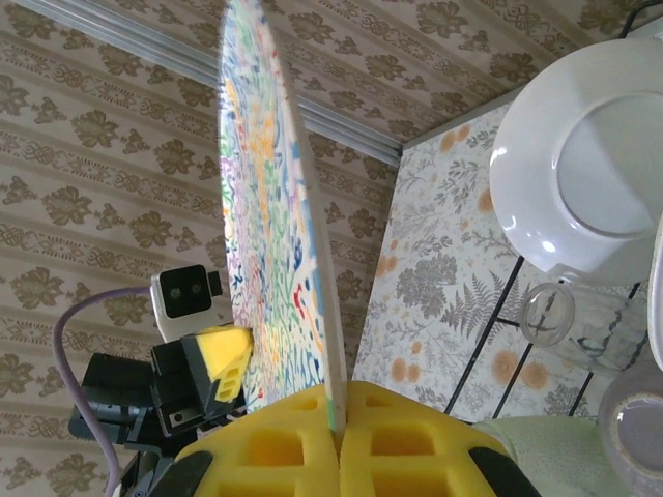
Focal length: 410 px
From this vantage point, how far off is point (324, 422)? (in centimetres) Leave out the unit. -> 7.1
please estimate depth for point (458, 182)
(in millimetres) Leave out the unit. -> 661
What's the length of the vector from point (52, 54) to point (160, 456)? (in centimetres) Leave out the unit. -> 68.2
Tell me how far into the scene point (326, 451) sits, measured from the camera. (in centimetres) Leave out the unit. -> 6.2
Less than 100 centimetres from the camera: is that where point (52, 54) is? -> yes
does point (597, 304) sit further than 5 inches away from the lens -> yes
